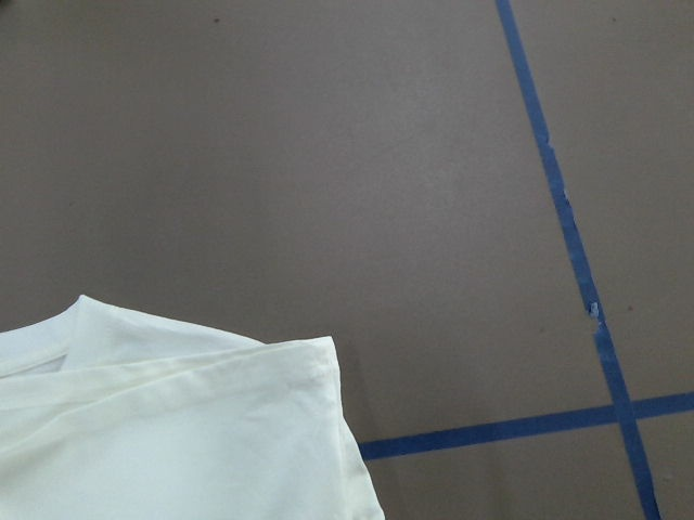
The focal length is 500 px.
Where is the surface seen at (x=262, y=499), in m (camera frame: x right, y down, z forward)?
(-0.047, 0.134, 0.278)

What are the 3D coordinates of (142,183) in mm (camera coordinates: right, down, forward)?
(-142, -52, 346)

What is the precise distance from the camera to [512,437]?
0.927 feet

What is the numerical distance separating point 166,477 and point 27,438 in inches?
3.60

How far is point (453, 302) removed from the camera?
30.8cm

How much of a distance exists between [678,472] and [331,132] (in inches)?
11.45

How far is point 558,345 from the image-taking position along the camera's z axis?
29.6 cm

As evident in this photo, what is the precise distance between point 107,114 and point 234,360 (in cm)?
21.0

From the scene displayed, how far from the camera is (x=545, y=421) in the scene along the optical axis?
284 mm

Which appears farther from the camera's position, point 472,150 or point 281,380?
point 472,150

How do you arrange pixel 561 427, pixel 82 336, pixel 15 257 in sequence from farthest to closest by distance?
pixel 15 257 → pixel 82 336 → pixel 561 427

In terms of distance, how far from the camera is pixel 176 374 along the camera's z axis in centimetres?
29.9

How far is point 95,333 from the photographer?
31.5cm

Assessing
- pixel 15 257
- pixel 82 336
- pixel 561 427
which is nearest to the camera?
pixel 561 427

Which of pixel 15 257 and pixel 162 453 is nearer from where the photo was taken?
pixel 162 453

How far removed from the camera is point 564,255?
0.31m

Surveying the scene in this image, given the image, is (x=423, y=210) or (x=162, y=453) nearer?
(x=162, y=453)

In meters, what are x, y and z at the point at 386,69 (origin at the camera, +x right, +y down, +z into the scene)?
(0.028, -0.136, 0.362)

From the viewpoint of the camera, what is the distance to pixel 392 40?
369 mm

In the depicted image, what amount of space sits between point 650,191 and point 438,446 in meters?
0.21

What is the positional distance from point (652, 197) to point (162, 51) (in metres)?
0.36

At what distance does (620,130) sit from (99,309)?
36.1 centimetres

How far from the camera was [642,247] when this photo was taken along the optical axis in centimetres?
31.0
